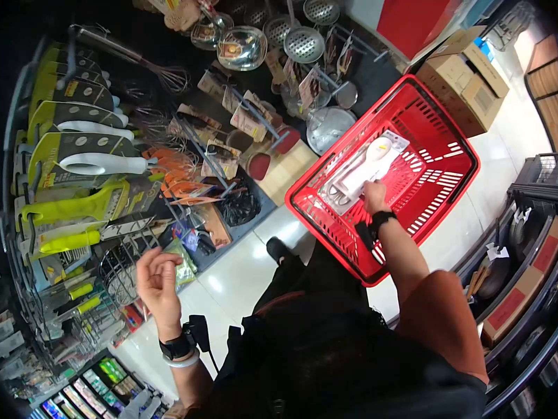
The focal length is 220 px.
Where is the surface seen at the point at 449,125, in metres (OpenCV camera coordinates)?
(0.439, -0.213, 0.388)

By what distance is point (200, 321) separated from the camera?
0.303m

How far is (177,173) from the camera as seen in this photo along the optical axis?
0.471 meters

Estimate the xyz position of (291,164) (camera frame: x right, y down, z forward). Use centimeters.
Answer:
(5.9, -20.5, 97.3)

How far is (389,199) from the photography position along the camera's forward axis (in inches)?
26.52

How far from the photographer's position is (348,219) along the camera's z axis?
69.9 cm

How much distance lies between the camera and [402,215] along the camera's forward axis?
22.75 inches

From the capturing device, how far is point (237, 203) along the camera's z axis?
1.029m

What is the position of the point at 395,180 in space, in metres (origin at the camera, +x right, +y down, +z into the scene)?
(0.406, -0.098, 0.669)

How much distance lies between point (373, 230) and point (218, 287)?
397.2 cm

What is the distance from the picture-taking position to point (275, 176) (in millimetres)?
991

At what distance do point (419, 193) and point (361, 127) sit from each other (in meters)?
0.309

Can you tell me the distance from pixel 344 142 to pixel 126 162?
431mm

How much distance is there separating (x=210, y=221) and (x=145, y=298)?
35.25 inches

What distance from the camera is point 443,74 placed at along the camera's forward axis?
0.293 meters

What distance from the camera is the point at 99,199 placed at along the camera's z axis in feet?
0.700
